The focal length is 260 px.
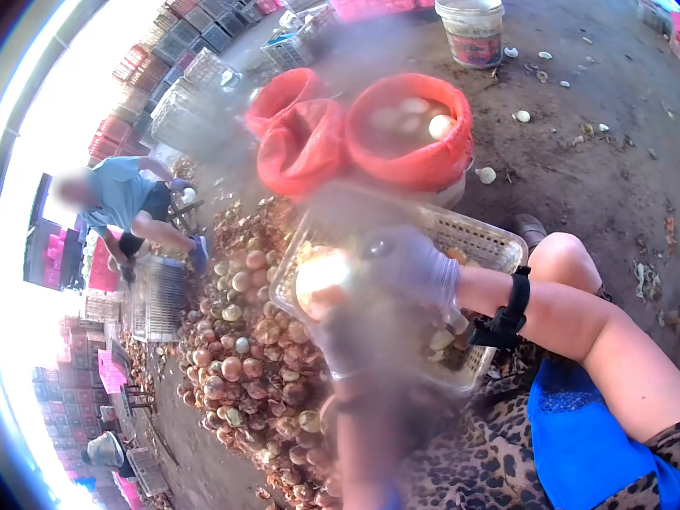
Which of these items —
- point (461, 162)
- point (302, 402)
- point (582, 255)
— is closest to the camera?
point (582, 255)

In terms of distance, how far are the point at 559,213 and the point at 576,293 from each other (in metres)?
0.659

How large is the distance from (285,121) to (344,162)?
0.308 meters

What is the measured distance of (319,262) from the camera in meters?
0.317

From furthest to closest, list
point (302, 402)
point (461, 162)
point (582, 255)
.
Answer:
point (302, 402) → point (461, 162) → point (582, 255)

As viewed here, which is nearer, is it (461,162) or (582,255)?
(582,255)

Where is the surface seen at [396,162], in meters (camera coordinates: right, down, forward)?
(0.121, -0.206, 0.542)

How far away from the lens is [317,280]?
0.308 metres

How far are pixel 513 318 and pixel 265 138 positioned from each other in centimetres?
79.5

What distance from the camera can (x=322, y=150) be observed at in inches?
23.42

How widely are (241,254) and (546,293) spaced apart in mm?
1032

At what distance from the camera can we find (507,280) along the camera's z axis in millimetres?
243

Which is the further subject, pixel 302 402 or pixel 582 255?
pixel 302 402

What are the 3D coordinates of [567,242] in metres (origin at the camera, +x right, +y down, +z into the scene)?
(0.308, -0.021, 0.257)

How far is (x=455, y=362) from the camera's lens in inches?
25.58

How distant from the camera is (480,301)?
246 mm

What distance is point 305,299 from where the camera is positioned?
0.311m

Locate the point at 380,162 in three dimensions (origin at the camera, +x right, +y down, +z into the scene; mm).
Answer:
(85, -208, 555)

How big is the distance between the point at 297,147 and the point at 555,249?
67.6 cm

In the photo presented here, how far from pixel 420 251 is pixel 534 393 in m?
0.207

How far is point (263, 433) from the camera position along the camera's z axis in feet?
2.784

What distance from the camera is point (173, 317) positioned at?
1.310 m
